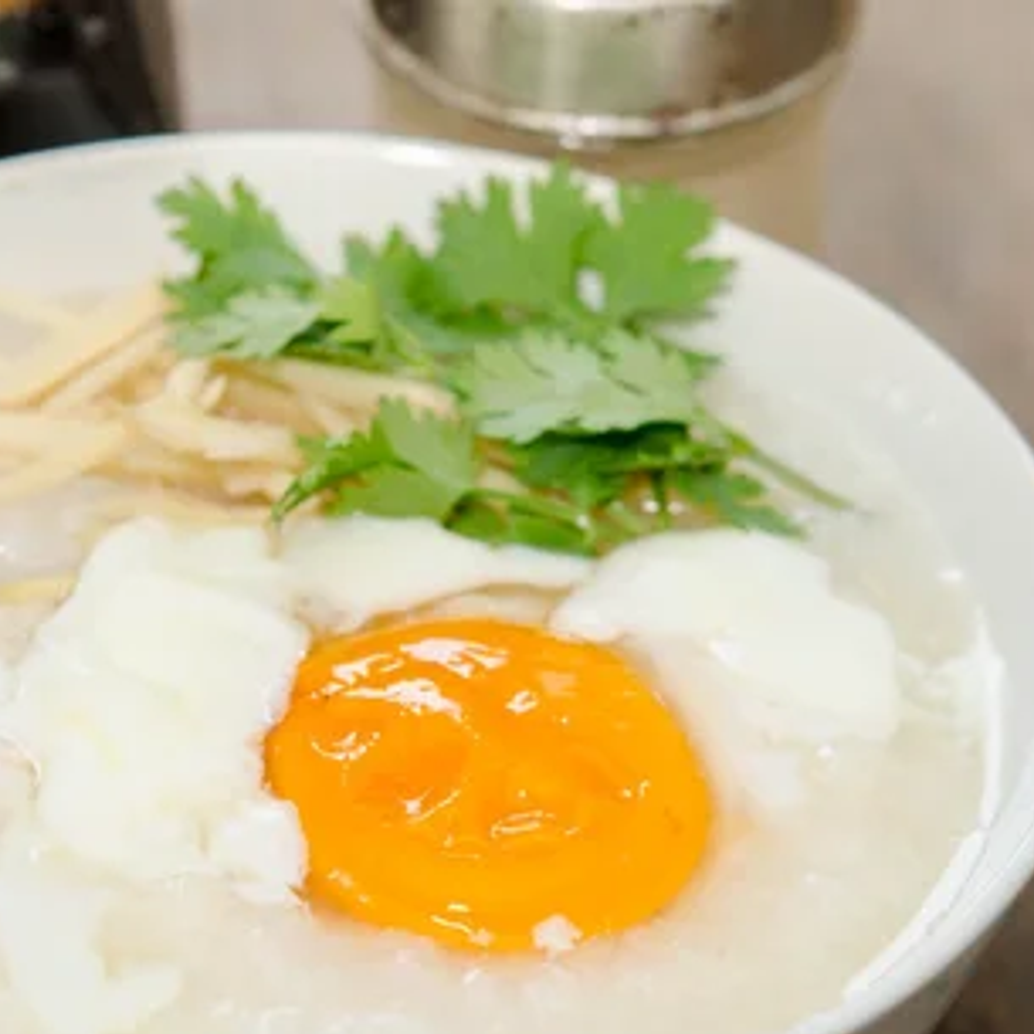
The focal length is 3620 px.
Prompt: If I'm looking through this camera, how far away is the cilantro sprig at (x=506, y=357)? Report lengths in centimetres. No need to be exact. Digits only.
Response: 37

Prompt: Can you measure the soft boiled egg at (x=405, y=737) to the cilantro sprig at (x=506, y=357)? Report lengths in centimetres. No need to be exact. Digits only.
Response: 5

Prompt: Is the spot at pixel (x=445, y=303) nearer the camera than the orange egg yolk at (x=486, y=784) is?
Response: No.

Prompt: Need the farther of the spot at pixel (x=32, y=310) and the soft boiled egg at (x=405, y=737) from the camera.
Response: spot at pixel (x=32, y=310)

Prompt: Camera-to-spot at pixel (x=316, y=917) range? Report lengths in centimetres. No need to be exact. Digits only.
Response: 33

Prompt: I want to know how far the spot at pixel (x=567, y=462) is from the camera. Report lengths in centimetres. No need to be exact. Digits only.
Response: 37

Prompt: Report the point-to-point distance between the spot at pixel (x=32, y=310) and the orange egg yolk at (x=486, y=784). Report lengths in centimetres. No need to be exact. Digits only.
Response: 9

